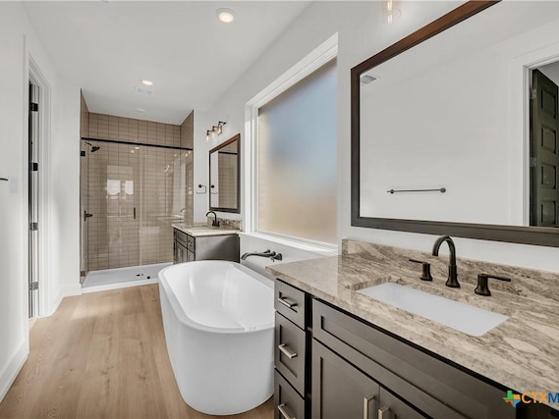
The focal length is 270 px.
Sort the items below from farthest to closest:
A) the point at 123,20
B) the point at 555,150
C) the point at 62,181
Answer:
the point at 62,181
the point at 123,20
the point at 555,150

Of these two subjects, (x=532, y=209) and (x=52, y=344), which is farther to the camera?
(x=52, y=344)

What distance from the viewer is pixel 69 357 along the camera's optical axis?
6.61 feet

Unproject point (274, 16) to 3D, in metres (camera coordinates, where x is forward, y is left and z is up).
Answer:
(2.06, 0.04, 1.49)

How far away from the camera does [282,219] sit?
256 centimetres

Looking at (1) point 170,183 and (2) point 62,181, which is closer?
(2) point 62,181

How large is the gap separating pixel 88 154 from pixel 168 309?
10.6 ft

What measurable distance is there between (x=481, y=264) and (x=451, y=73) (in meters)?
0.81

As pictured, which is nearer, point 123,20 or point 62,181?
point 123,20

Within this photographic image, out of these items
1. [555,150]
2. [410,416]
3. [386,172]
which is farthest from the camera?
[386,172]

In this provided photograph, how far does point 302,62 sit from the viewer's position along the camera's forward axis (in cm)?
211

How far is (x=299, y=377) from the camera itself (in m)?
1.14

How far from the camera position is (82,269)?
358cm

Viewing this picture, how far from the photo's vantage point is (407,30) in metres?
1.35

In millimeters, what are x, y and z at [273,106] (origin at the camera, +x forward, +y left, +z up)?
(2698, 64, 1040)

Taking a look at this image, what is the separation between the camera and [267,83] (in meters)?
2.52

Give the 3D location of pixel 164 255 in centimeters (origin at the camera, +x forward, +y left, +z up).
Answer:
(477, 207, -83)

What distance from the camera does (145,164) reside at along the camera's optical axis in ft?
15.1

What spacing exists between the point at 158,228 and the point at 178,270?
8.13 ft

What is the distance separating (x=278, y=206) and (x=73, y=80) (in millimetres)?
2888

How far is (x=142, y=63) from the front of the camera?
2720mm

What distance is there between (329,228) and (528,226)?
116 centimetres

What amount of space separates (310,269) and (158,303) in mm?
2569
